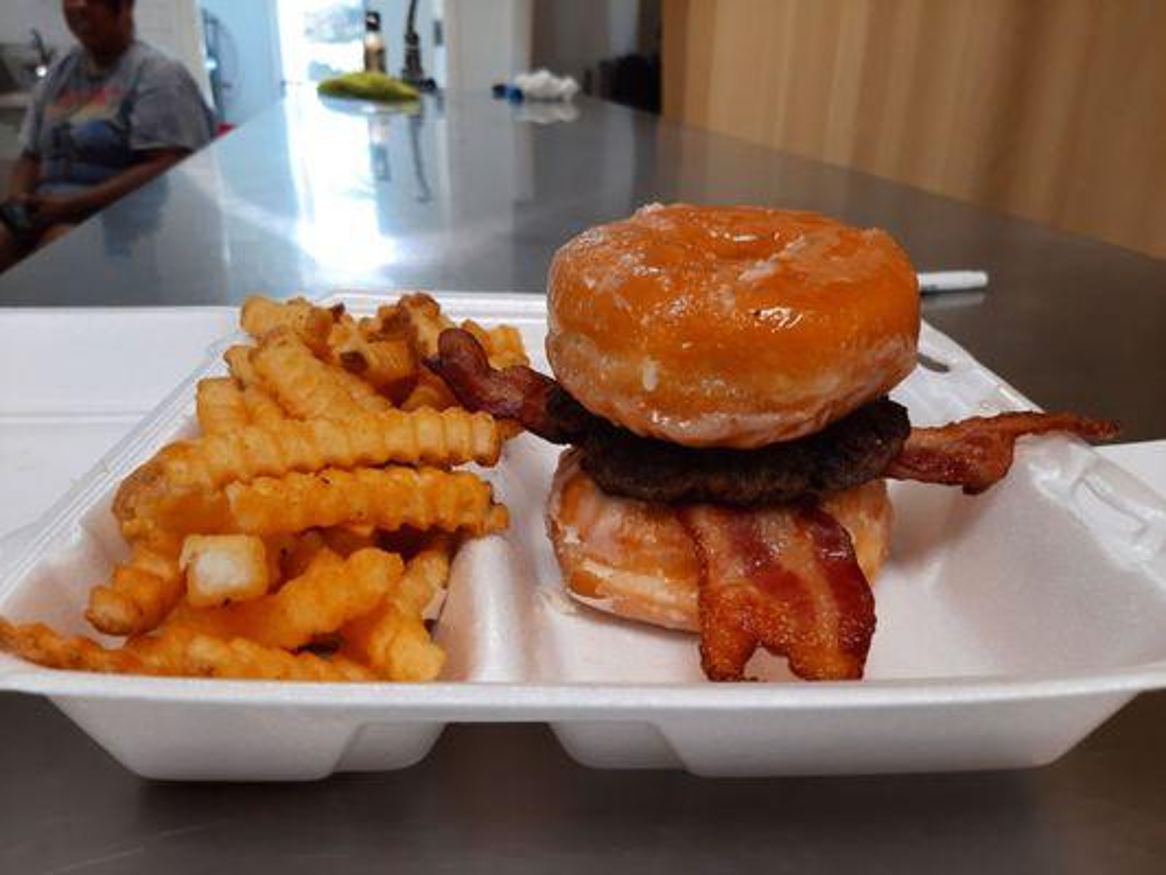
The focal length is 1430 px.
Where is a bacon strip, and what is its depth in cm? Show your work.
Position in the image: (983, 447)
Endpoints: (887, 469), (1114, 423)
Size in the image = √((1114 − 887)² + (469 − 423)²) = 232 px
Actual size ≈ 6.3 cm
Depth = focal length × actual size ÷ size in the image = 1430 × 6.3 ÷ 232 = 38.8 cm
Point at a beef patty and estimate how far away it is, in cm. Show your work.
Position in the image: (749, 469)
Endpoints: (591, 473), (902, 447)
Size in the image = √((902 − 591)² + (473 − 447)²) = 312 px
Actual size ≈ 8.1 cm
Depth = focal length × actual size ÷ size in the image = 1430 × 8.1 ÷ 312 = 37.1 cm
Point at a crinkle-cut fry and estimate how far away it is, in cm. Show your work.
Position in the image: (333, 445)
Endpoints: (158, 462), (495, 432)
Size in the image = √((495 − 158)² + (462 − 432)²) = 338 px
Actual size ≈ 8.2 cm
Depth = focal length × actual size ÷ size in the image = 1430 × 8.2 ÷ 338 = 34.7 cm
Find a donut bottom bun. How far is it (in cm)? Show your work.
Position in the image: (661, 547)
Endpoints: (556, 552), (889, 534)
Size in the image = √((889 − 556)² + (552 − 534)²) = 333 px
Actual size ≈ 8.9 cm
Depth = focal length × actual size ÷ size in the image = 1430 × 8.9 ÷ 333 = 38.2 cm
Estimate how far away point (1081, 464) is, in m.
0.384
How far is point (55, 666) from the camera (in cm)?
29.8
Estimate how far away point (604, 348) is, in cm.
36.1
